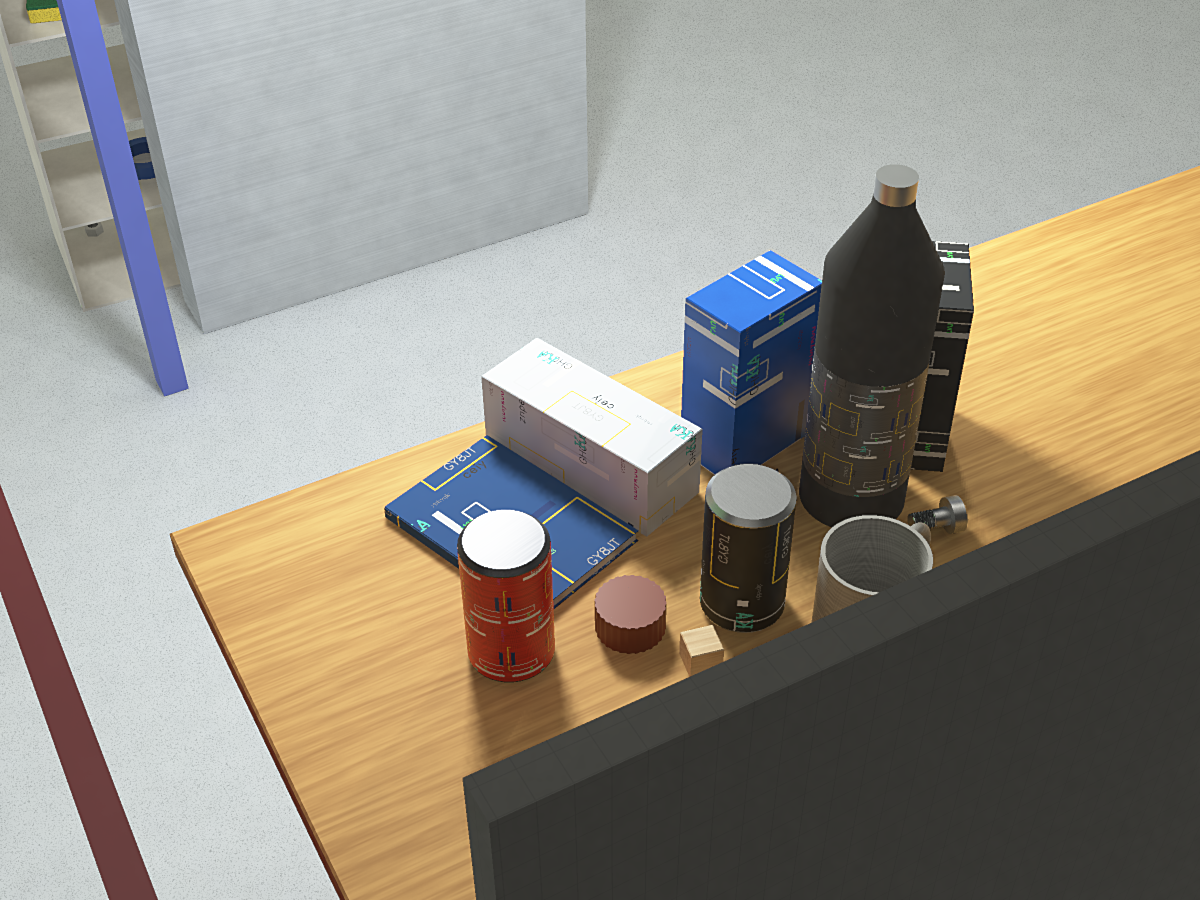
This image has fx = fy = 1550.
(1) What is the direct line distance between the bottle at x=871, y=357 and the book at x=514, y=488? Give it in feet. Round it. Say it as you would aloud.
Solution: one foot
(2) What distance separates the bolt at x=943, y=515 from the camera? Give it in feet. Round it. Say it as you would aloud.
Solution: four feet
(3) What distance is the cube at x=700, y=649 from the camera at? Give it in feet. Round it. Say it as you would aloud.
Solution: four feet
